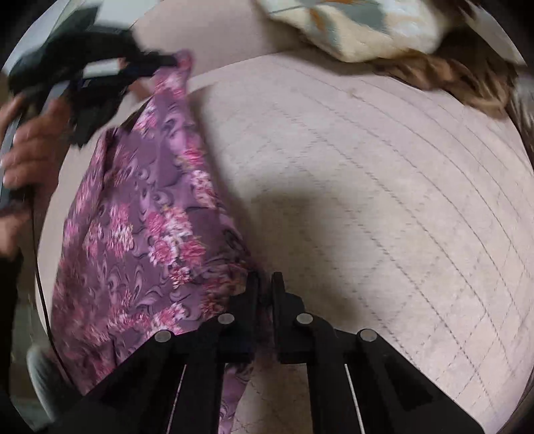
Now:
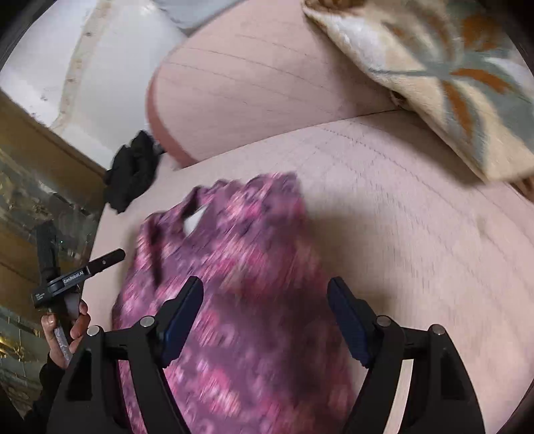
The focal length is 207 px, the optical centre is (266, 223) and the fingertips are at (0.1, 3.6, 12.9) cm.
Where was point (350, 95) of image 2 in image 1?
[272, 37]
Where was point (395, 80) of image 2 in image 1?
[282, 15]
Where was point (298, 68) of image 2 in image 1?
[230, 19]
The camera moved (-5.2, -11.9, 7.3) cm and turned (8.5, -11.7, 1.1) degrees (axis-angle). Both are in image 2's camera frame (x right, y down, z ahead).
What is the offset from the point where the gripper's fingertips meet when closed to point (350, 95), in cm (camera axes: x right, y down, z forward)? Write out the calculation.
Same point in image 1: (272, 37)
Lens distortion: too large to triangulate
Depth by eye ≈ 21.5 cm
Right of the camera ≈ 11.1 cm
Down from the camera ≈ -16.8 cm
Offset = (right, down, depth) − fingertips = (11.1, -16.8, 21.5) − (0.1, 3.6, 12.9) = (11.0, -20.4, 8.6) cm
Between the fingers? no
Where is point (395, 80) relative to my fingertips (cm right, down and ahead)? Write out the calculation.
Same point in image 1: (282, 15)
Lens distortion: too large to triangulate
Depth by eye ≈ 11.0 cm
Right of the camera ≈ 10.3 cm
Down from the camera ≈ -11.4 cm
Offset = (right, down, depth) − fingertips = (10.3, -11.4, 11.0) − (0.1, 3.6, 12.9) = (10.2, -15.0, -1.9) cm
Between the fingers? no
